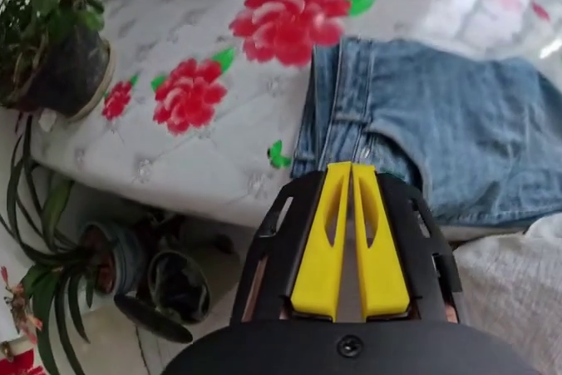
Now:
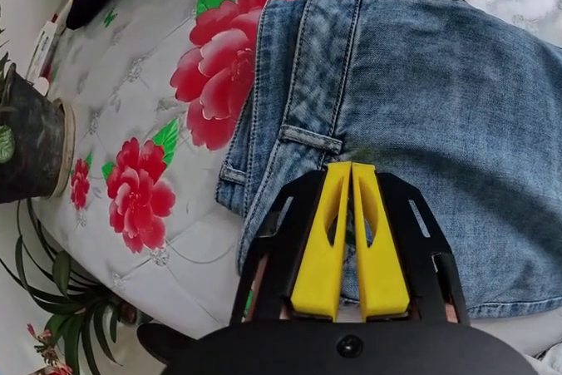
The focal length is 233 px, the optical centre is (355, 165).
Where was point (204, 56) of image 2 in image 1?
[255, 14]
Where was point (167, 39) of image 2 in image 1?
[224, 3]
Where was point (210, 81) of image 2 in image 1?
[261, 28]
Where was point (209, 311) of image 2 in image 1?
[239, 166]
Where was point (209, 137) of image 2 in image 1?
[259, 56]
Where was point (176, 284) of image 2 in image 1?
[213, 150]
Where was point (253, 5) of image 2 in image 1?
out of view
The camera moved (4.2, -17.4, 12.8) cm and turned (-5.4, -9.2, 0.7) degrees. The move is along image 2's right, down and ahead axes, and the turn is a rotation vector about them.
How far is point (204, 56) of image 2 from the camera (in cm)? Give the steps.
Same point in image 1: (255, 14)
Lens distortion: too large to triangulate
Depth by eye ≈ 20.8 cm
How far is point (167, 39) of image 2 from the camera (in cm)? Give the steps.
Same point in image 1: (224, 3)
Lens distortion: too large to triangulate
Depth by eye ≈ 21.2 cm
